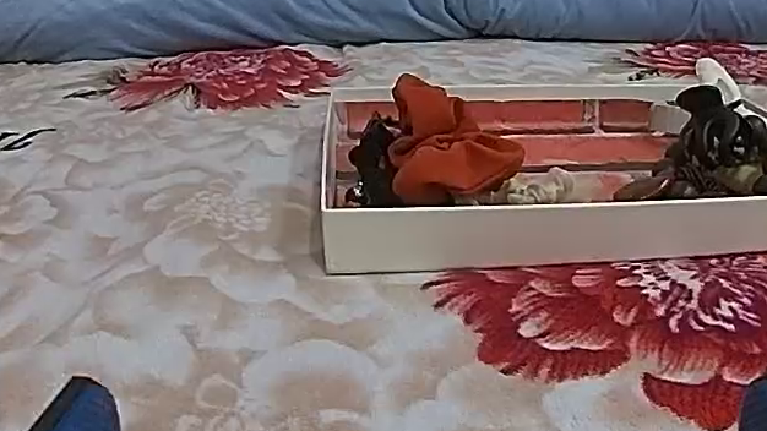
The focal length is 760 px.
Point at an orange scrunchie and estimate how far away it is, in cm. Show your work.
Location: (441, 157)
Opposite edges: (396, 139), (507, 139)
Span in pixels = 507 - 396 = 111 px
True span ≈ 6.2 cm
Depth = focal length · true span / span in pixels = 760 · 6.2 / 111 = 42.5 cm
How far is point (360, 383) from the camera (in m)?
0.291
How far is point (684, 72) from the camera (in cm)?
79.1
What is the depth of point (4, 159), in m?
0.543
